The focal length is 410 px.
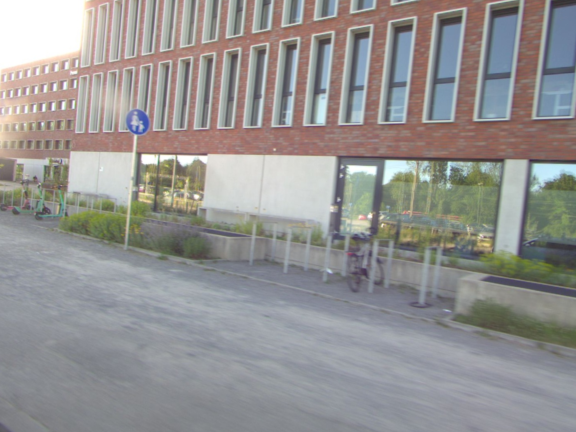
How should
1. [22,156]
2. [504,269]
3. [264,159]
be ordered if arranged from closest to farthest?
[504,269], [264,159], [22,156]

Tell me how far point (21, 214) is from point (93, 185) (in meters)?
6.82

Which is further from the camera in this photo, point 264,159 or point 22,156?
point 22,156

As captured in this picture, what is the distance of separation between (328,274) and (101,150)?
16.5 metres

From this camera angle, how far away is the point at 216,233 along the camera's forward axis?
10565mm

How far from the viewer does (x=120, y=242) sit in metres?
10.3

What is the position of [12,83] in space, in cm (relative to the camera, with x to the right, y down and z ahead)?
(-5027, -2313, 7586)

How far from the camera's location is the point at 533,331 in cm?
555

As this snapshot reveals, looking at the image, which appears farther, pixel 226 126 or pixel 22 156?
pixel 22 156

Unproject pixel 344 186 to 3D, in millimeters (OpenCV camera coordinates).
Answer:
(1816, -919, 12997)

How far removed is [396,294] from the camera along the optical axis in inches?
302

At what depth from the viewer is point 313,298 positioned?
6.76 metres

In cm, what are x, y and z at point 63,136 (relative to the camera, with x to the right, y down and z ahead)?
(-3477, -1184, 6421)

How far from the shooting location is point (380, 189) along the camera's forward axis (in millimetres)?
12339

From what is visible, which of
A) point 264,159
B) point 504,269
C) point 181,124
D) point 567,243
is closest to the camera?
point 504,269

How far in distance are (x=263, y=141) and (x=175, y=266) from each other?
7649 mm

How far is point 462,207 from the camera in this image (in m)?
11.0

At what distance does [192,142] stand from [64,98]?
58.1m

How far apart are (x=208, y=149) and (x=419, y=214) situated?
29.3 feet

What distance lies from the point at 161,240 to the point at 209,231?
1.40 m

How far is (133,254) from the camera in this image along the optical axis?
9.10 metres

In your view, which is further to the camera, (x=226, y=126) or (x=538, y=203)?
(x=226, y=126)

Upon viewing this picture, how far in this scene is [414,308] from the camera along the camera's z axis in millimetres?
6710
